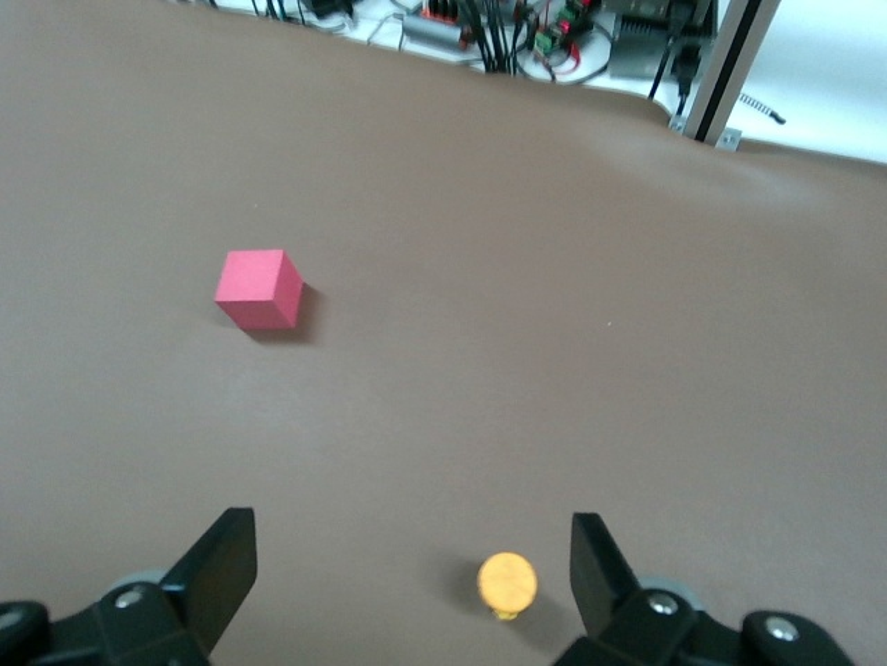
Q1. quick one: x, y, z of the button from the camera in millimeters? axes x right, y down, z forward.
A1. (39, 165, 359)

